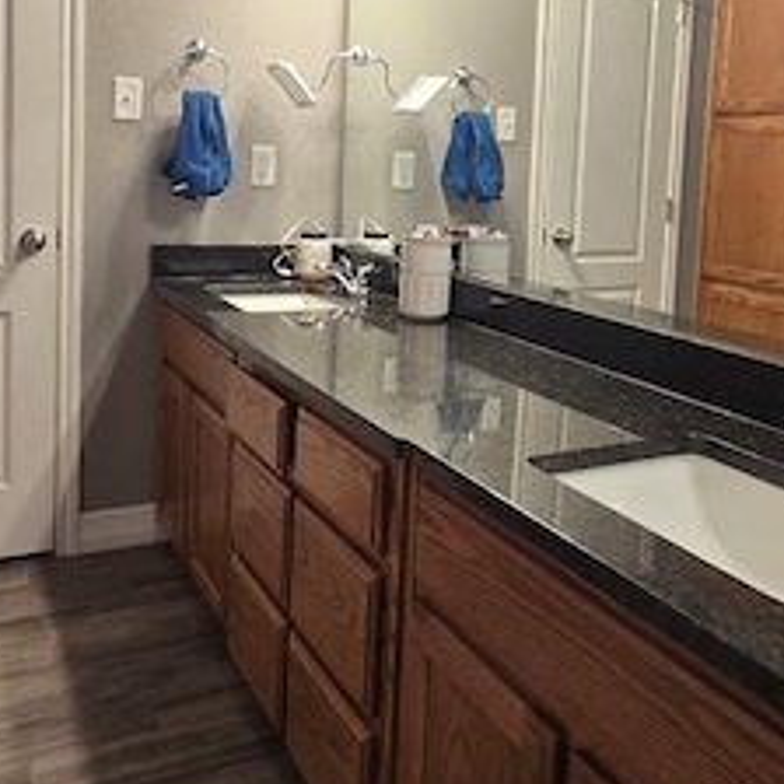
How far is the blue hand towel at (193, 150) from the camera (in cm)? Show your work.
Opposite edges: (198, 86), (197, 201)
Real size ~ 32.9 cm
Size in pixels = sqrt((198 - 197)**2 + (201 - 86)**2) = 115 px
Focal length ~ 960 px
Depth = focal length * real size / size in pixels = 960 * 32.9 / 115 = 274.6 cm
